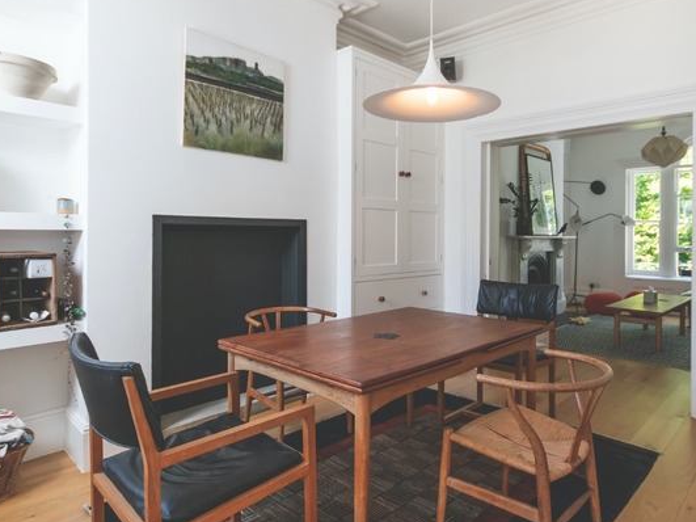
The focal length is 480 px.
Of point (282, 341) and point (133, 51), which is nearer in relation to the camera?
point (282, 341)

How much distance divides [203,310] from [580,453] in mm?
2475

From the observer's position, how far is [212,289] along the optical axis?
11.0 ft

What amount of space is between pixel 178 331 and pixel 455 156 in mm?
2851

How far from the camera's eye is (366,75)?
12.6 ft

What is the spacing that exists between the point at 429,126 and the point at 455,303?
168 centimetres

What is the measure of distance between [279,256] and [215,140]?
3.22 ft

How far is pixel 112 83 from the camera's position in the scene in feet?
8.97

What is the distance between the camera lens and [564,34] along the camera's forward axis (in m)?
3.62

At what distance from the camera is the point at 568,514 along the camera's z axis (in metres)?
1.61

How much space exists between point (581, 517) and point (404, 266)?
250cm

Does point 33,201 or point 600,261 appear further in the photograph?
point 600,261

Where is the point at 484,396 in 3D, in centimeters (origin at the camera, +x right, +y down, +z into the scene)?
(105, 104, 356)

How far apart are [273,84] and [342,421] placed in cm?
235

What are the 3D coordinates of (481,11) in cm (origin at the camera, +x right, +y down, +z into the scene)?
(109, -202, 381)

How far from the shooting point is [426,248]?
4.39 m

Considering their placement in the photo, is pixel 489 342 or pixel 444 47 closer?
pixel 489 342

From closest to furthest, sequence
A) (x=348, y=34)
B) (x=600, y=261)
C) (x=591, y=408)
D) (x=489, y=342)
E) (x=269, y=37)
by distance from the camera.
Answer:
(x=591, y=408) < (x=489, y=342) < (x=269, y=37) < (x=348, y=34) < (x=600, y=261)

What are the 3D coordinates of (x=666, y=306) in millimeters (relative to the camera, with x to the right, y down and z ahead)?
(3584, 509, 5035)

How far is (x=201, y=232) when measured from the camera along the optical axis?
10.7 feet

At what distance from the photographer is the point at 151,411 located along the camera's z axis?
1.42m

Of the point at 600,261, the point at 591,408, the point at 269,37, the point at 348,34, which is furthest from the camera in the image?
the point at 600,261

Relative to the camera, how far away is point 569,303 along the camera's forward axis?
7.83 m
